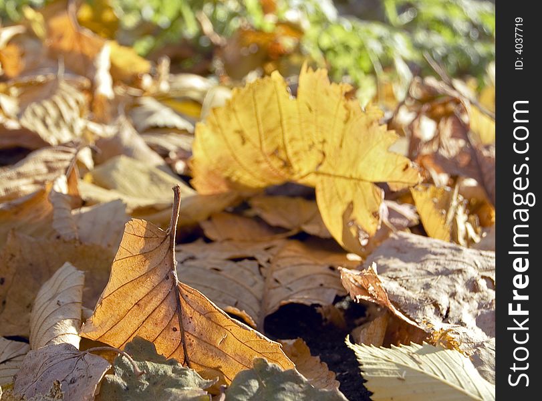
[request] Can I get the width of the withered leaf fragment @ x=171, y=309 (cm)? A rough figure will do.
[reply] About 7cm
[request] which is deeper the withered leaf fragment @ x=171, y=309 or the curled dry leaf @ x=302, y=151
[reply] The curled dry leaf
